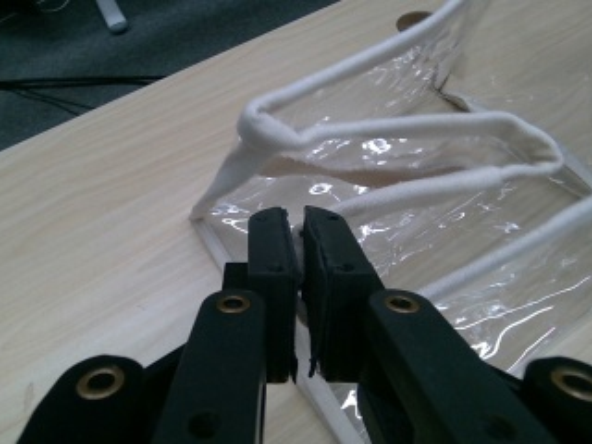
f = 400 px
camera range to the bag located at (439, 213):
30cm
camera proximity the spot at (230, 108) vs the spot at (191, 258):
the spot at (191, 258)
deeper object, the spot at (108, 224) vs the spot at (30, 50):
the spot at (30, 50)
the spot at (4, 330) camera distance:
25cm
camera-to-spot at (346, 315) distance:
8cm
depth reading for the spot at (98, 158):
33cm
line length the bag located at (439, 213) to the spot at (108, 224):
25cm
